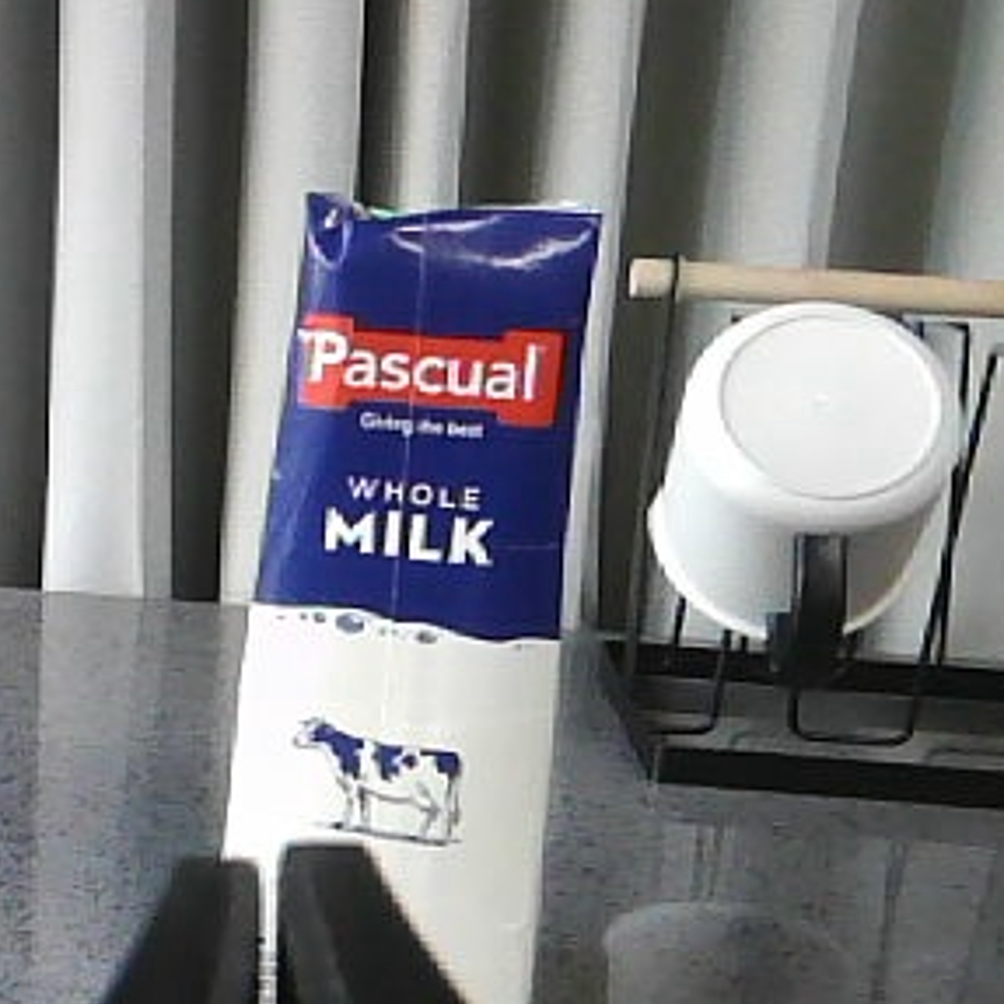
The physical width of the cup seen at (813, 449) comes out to 8.5 cm.
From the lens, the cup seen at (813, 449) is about 55.2 cm away.
